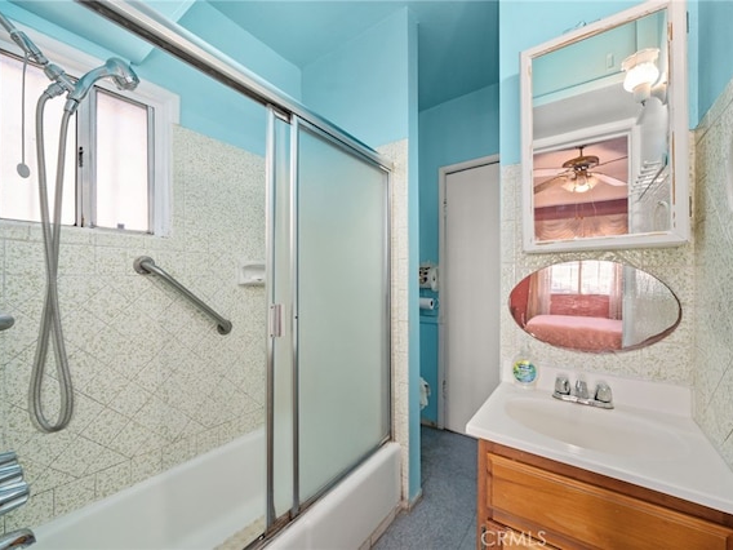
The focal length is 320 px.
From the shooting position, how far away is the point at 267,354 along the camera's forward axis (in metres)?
1.18

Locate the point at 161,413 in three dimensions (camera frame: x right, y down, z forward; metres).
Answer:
(-0.88, 0.60, 1.38)

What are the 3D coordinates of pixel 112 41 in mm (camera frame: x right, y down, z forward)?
(-928, -852, 1169)

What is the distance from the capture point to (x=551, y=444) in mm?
842

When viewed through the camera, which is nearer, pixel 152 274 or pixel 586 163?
pixel 586 163

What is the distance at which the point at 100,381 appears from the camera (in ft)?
3.99

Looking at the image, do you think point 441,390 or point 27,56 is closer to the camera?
point 27,56

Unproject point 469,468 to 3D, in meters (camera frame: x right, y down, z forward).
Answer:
(0.65, 1.22, 2.01)

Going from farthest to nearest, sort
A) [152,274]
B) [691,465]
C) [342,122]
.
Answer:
[342,122] > [152,274] > [691,465]

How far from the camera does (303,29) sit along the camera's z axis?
1778mm

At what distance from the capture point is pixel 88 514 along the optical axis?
115 centimetres

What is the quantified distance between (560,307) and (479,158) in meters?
1.52

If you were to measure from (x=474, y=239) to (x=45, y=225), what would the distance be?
7.62ft

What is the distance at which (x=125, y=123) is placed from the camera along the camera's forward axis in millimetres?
1383

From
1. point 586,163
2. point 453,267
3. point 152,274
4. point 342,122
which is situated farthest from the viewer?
point 453,267

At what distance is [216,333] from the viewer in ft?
5.17

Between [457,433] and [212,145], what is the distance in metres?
2.52

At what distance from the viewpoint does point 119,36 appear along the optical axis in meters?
1.14

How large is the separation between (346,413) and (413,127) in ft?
4.93

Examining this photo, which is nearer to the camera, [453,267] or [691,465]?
[691,465]

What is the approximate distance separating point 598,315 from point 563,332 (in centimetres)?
13

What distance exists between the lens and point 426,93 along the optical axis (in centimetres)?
241

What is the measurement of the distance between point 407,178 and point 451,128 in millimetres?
1144
